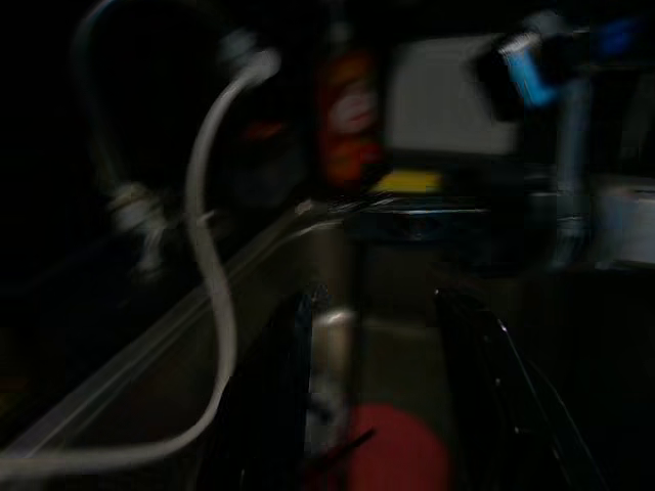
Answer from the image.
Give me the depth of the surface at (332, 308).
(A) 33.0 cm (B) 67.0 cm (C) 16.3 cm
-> (B)
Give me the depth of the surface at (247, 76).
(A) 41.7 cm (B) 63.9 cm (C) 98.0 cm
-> (A)
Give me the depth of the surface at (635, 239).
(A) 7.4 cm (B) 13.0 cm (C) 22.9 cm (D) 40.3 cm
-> (C)
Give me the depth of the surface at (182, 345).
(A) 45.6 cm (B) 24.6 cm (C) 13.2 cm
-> (A)
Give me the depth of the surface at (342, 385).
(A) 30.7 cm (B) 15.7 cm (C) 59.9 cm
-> (C)
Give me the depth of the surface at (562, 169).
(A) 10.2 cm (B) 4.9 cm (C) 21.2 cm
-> (C)
